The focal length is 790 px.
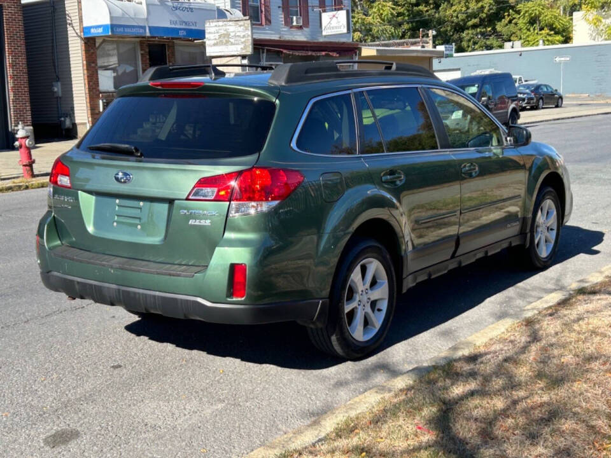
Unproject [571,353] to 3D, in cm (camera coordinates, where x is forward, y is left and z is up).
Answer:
(465, -158, -74)

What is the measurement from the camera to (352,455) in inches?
138

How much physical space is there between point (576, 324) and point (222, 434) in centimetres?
254

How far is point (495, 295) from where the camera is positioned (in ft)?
21.8

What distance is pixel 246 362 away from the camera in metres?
5.12

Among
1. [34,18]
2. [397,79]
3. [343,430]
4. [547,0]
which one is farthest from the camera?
[547,0]

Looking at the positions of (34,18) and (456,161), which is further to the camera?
(34,18)

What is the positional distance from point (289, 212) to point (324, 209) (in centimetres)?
29

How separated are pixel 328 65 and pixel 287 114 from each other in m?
0.73

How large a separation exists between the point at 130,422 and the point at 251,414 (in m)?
0.65

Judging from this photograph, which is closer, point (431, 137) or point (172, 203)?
point (172, 203)

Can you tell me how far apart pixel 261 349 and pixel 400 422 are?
5.62 feet

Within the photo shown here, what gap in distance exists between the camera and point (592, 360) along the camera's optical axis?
4512 millimetres

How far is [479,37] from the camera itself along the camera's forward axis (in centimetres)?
7350

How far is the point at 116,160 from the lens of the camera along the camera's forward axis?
4.79m

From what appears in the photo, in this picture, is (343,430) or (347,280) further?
(347,280)

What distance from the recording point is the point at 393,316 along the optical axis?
18.9 feet

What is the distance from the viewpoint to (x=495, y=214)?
644cm

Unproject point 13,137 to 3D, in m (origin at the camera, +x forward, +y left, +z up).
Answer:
(23.58, 8.77, 2.74)

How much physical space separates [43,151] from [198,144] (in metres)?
19.0

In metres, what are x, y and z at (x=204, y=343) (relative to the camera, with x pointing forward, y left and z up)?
(5.48, 0.70, -0.80)

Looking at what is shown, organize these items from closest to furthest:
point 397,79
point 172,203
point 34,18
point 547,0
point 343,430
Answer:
1. point 343,430
2. point 172,203
3. point 397,79
4. point 34,18
5. point 547,0

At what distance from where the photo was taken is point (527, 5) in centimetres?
7150
